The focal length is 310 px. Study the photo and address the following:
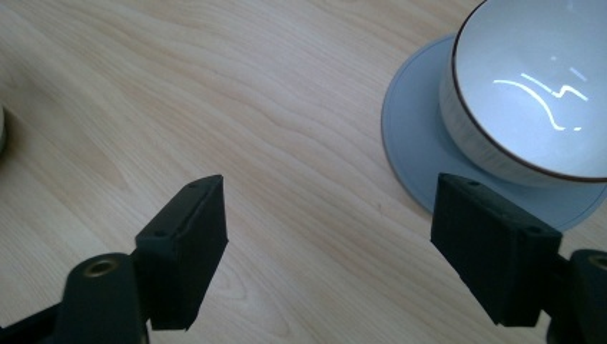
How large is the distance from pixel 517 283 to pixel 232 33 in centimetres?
26.4

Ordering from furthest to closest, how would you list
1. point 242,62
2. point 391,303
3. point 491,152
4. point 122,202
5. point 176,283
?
point 242,62, point 122,202, point 391,303, point 491,152, point 176,283

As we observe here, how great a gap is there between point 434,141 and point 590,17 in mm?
106

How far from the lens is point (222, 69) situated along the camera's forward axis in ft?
0.83

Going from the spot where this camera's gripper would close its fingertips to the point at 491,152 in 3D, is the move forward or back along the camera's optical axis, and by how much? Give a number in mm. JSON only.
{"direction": "forward", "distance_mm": 43}

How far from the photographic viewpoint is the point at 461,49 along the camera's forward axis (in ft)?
0.63

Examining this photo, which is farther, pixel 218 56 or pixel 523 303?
pixel 218 56

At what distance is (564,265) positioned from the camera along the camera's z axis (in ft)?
0.21

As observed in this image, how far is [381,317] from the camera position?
0.20 metres

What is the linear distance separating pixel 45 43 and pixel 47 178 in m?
0.13

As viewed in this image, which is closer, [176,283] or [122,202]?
[176,283]

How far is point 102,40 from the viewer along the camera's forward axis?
26.9cm

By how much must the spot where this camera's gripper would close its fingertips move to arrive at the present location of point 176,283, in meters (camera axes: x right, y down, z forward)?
(-0.036, 0.017, -0.046)

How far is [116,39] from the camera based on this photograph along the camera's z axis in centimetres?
26.8

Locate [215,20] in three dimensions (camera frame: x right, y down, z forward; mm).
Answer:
(-76, -130, 268)

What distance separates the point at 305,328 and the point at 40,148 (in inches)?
9.70

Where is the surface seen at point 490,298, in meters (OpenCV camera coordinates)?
(0.045, 0.030, 0.074)

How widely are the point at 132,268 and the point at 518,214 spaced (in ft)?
0.28

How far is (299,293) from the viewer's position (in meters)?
0.21

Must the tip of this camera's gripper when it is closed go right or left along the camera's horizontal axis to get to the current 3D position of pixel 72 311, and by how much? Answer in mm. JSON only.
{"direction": "left", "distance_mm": 48}

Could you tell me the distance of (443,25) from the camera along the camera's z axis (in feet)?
0.83

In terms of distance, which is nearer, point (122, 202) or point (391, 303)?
point (391, 303)

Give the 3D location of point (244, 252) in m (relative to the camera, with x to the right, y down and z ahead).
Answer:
(-0.041, 0.057, 0.218)

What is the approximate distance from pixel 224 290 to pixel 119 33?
235 millimetres

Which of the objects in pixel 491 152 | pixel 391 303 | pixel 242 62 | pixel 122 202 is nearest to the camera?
pixel 491 152

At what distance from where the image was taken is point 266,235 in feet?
0.72

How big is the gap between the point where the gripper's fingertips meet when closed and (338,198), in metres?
0.11
